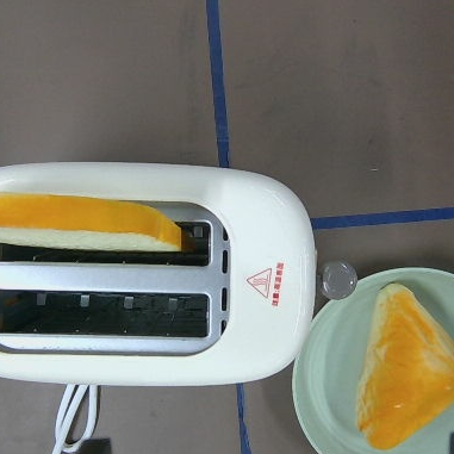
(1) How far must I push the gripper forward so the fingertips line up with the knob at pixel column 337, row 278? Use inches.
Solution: ~7.1 in
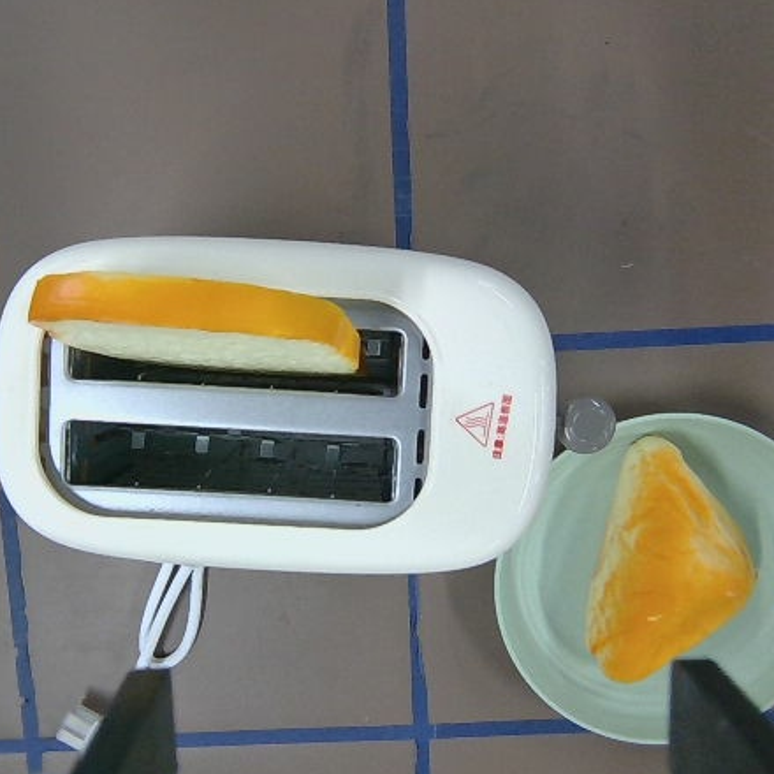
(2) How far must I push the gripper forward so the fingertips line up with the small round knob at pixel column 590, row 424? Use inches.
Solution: ~7.0 in
